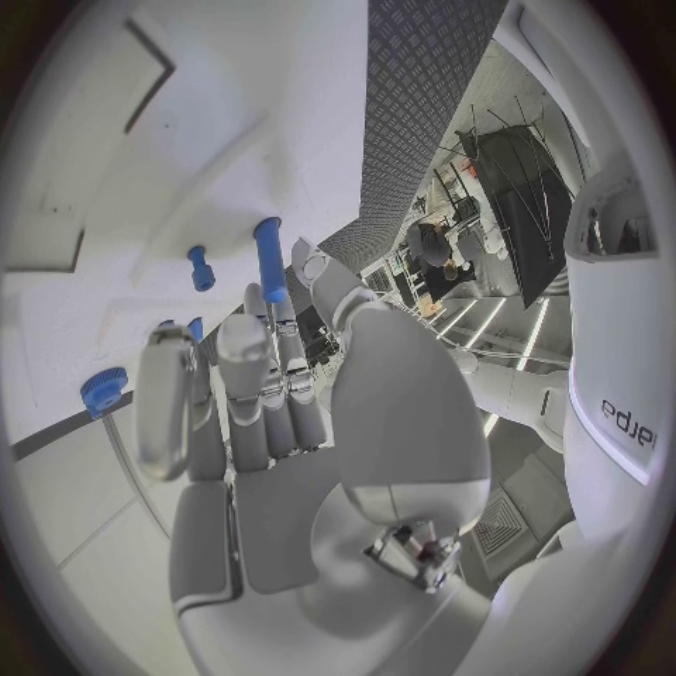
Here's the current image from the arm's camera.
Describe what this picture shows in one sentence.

A grey and white robotic hand reaches toward blue plastic parts, including a cylinder and a gear, on a white surface, with a workspace and people in the background.

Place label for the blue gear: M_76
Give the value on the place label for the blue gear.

The place label for the blue gear is M_76.

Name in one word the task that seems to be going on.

Assembly

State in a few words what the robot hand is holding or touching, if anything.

Possibly touching a blue cylindrical peg

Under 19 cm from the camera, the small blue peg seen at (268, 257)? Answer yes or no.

yes

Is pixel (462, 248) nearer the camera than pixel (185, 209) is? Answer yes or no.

no

